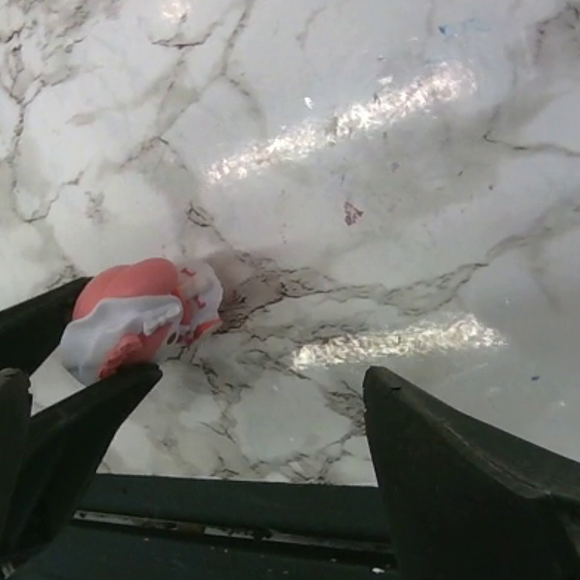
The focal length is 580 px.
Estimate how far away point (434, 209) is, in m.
0.19
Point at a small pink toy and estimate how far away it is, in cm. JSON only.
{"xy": [141, 311], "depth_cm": 19.0}
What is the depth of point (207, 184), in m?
0.24
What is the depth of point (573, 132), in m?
0.17
